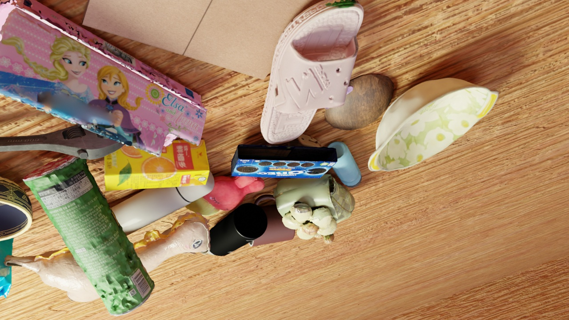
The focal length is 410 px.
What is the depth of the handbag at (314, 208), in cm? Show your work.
Edges: (275, 204), (355, 204)
True size across the line of sight ~ 14.4 cm
Apparent size = 355 - 275 = 80 px
Depth = focal length * true size / apparent size = 410 * 14.4 / 80 = 73.8 cm
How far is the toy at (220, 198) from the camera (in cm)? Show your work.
Edges: (186, 207), (264, 182)
True size across the line of sight ~ 13.6 cm
Apparent size = sqrt((264 - 186)**2 + (207 - 182)**2) = 82 px
Depth = focal length * true size / apparent size = 410 * 13.6 / 82 = 68.0 cm
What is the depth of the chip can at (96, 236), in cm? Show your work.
Edges: (48, 162), (141, 304)
True size across the line of sight ~ 22.7 cm
Apparent size = sqrt((141 - 48)**2 + (304 - 162)**2) = 170 px
Depth = focal length * true size / apparent size = 410 * 22.7 / 170 = 54.7 cm
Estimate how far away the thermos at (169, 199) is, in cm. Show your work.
Edges: (117, 221), (212, 174)
True size across the line of sight ~ 16.6 cm
Apparent size = sqrt((212 - 117)**2 + (221 - 174)**2) = 106 px
Depth = focal length * true size / apparent size = 410 * 16.6 / 106 = 64.2 cm
